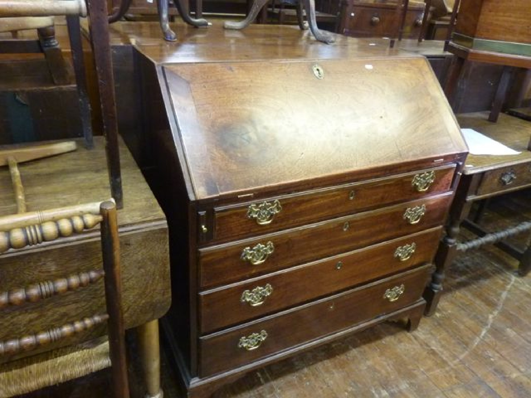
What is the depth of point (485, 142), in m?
1.834
